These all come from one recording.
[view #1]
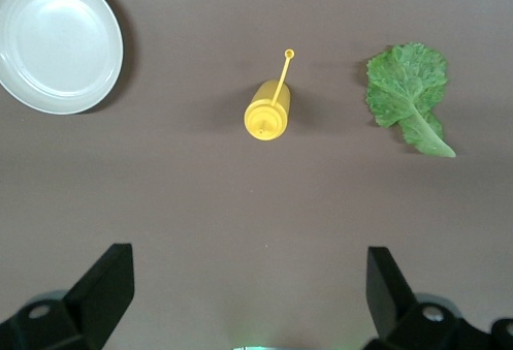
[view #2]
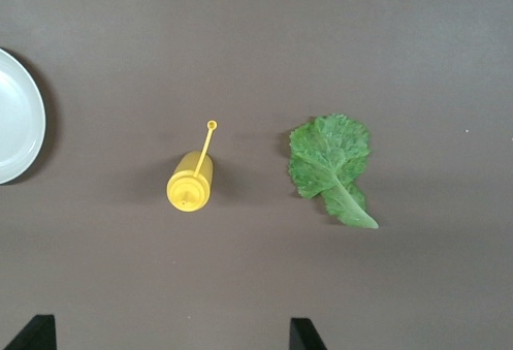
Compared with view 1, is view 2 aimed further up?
yes
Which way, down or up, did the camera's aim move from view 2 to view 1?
down
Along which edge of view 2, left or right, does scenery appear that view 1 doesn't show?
right
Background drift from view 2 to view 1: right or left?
right
